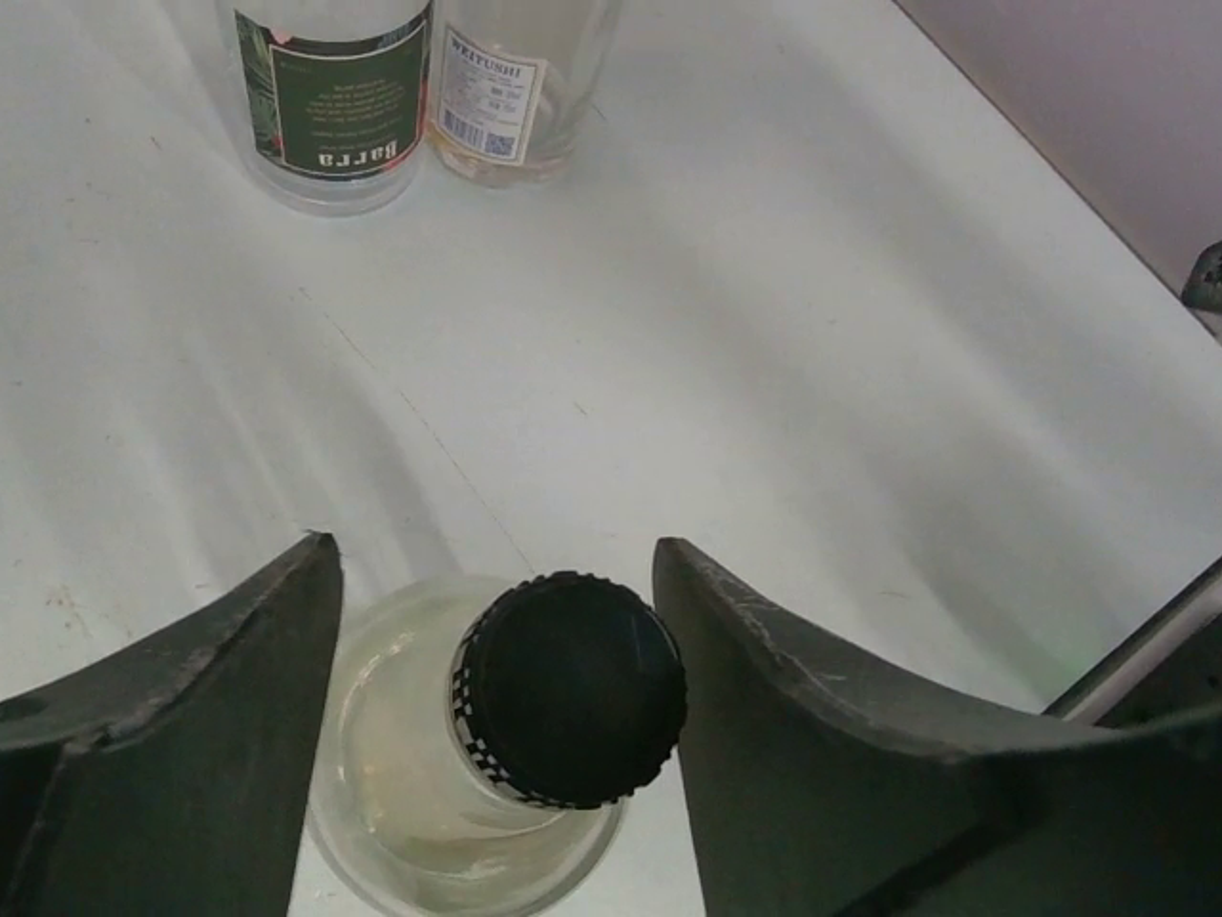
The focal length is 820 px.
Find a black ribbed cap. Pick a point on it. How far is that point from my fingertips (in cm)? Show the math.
Where the fingertips would meet: pixel (488, 558), depth ≈ 14.9 cm
Black ribbed cap: pixel (566, 667), depth ≈ 9.8 cm
Ahead = object depth − fingertip depth = 9.8 − 14.9 = -5.1 cm
Right of the fingertips ≈ 1.0 cm
Down from the fingertips ≈ 0.7 cm
Distance = √(ahead² + right² + down²) = √((-5.1)² + 1.0² + 0.7²) = 5.2 cm
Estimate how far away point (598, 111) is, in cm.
47.1
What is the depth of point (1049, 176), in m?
0.506
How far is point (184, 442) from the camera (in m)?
0.363
